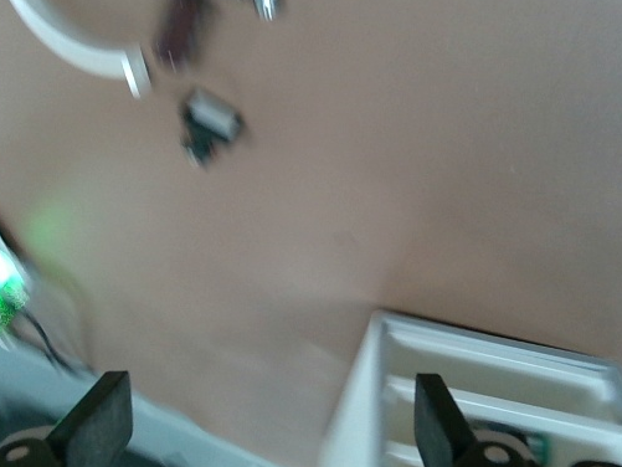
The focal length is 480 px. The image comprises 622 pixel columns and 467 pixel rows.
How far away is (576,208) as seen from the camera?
0.437m

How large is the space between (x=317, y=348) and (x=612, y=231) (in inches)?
14.29

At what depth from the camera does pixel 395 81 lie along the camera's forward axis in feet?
1.277

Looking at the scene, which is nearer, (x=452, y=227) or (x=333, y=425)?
(x=452, y=227)

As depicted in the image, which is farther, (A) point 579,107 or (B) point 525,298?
(B) point 525,298

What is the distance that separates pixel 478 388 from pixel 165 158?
41.9cm

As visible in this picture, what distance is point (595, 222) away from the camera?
444 mm

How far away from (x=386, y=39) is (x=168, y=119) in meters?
0.214

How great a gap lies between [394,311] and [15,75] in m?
0.463

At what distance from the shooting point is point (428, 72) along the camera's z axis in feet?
1.248

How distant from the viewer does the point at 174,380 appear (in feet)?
2.451

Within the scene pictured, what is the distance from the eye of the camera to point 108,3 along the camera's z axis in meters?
0.385

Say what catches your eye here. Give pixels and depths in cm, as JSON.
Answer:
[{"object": "cabinet", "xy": [486, 410], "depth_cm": 50.2}]

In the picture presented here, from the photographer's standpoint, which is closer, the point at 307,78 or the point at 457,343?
the point at 307,78

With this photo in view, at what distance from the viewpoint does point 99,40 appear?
1.336 ft

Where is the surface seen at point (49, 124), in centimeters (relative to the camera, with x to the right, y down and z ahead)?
(-26.4, -11.0, 47.4)

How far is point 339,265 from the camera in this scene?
531 millimetres

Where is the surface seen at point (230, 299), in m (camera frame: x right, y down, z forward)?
(-0.101, 0.082, 0.600)
